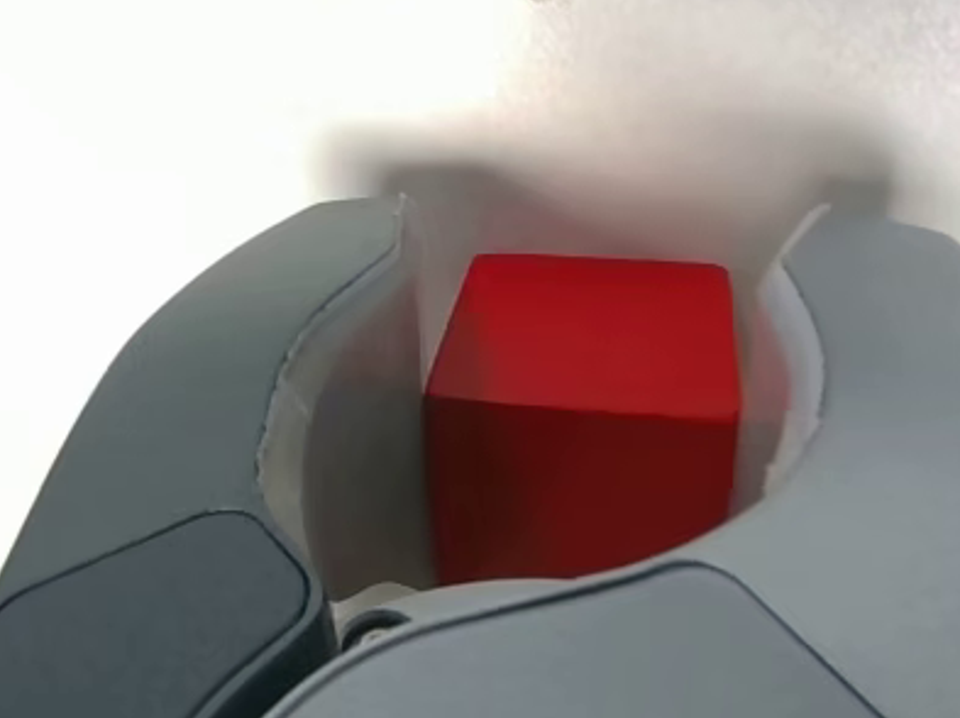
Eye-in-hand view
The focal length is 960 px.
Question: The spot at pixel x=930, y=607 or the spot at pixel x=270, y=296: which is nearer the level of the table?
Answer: spot at pixel x=270, y=296

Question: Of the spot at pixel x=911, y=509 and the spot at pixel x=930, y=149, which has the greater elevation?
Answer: spot at pixel x=911, y=509

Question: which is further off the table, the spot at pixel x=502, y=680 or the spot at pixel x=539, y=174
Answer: spot at pixel x=502, y=680

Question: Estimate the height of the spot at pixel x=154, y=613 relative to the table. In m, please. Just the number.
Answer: 0.094

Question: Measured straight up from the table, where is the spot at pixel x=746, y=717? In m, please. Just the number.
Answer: 0.099

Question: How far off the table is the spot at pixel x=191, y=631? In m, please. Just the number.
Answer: 0.095

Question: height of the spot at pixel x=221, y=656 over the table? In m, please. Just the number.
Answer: 0.097

